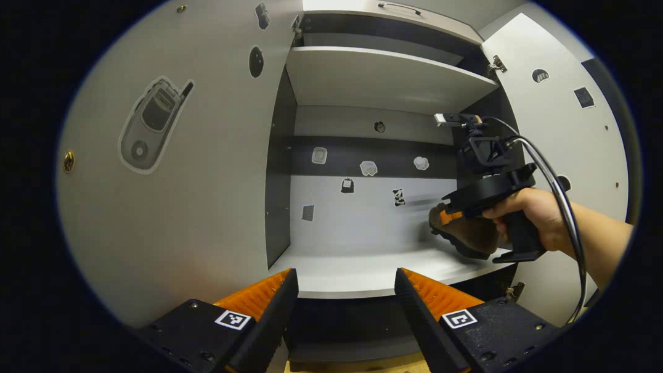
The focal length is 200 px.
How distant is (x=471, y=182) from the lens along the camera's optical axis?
0.44m

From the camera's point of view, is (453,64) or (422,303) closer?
(422,303)

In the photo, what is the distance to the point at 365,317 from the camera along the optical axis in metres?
0.39

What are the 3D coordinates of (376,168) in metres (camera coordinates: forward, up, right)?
(0.510, 0.056, 0.120)

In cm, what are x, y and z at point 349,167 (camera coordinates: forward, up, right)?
(51.1, 5.7, 4.7)

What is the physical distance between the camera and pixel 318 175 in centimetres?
51.2

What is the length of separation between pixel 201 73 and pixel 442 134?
23.88 inches

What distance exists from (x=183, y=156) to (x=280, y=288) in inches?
4.46

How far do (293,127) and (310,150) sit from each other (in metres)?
0.08

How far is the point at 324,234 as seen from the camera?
0.51 metres

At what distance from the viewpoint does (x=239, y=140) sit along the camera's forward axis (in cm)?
15.7

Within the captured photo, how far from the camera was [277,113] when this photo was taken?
325 millimetres

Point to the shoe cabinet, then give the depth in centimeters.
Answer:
(383,77), 36.2 centimeters

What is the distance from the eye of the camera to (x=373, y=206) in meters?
0.51

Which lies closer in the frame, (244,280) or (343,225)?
(244,280)

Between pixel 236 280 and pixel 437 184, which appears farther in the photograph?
pixel 437 184

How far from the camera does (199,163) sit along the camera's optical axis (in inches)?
3.98

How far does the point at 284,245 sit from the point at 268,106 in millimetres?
355
